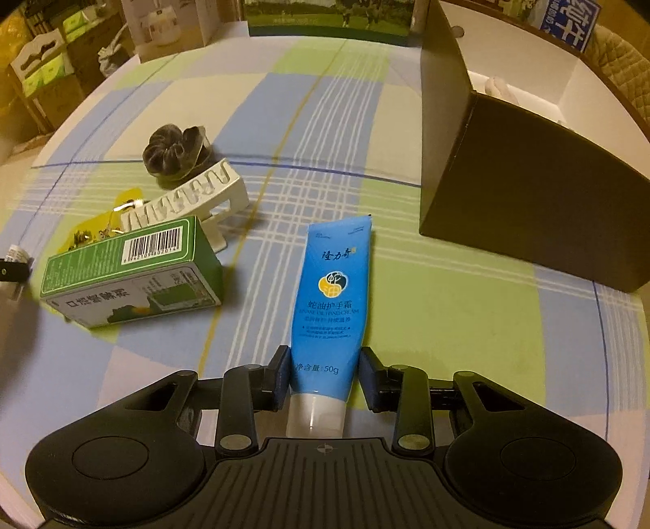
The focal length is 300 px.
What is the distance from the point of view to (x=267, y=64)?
0.331 metres

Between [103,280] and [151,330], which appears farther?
[151,330]

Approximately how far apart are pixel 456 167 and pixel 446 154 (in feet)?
0.035

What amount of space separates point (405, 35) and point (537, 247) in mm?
402

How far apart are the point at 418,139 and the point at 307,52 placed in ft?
0.794

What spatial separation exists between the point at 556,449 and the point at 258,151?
0.277 meters

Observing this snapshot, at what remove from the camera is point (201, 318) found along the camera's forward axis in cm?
18.0

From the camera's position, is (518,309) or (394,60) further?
(394,60)

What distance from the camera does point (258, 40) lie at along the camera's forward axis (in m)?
0.378

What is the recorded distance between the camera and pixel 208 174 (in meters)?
0.181

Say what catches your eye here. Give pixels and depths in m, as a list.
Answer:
- checked counter (447, 309): 0.184 m
- blue hand-cream tube (331, 301): 0.148 m

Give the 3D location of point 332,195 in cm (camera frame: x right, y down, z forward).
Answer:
(0.6, -6.5, 22.4)

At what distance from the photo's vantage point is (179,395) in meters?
0.073

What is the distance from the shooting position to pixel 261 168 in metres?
0.238

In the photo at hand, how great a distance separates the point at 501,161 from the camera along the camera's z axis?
0.430 ft

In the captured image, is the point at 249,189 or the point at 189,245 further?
the point at 249,189

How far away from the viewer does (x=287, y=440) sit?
0.194ft

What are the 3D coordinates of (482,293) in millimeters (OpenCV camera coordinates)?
(107, 7, 188)
